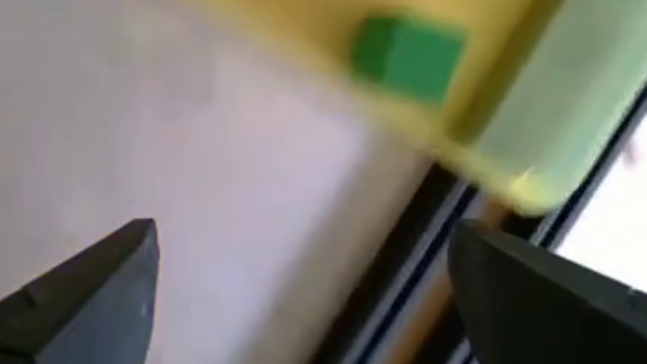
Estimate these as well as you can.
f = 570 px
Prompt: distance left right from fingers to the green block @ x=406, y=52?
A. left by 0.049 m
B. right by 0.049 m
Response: B

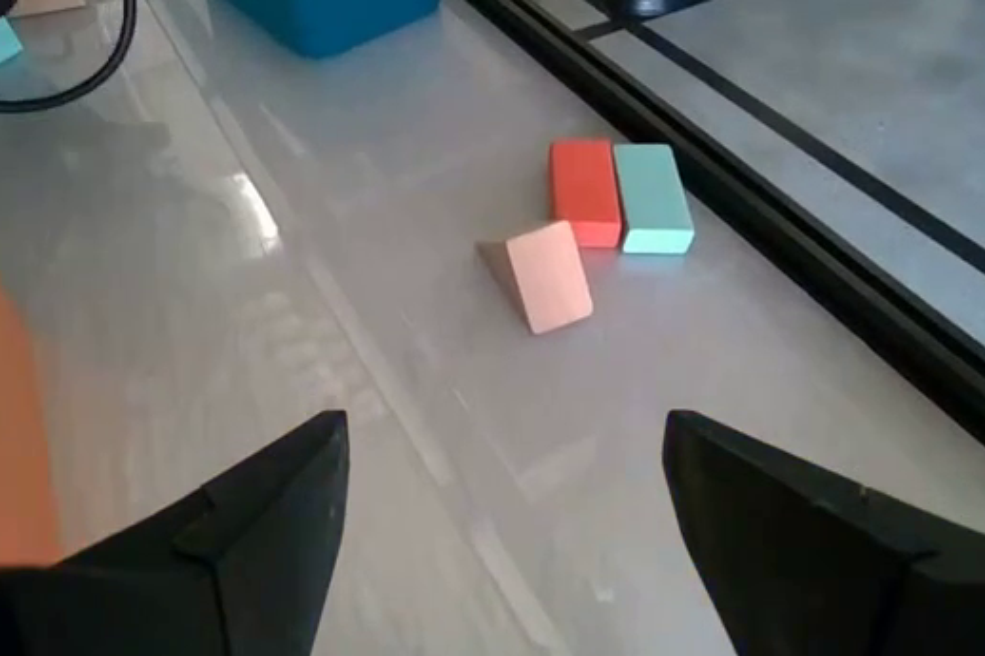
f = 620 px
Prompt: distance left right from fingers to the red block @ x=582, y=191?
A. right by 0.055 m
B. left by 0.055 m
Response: A

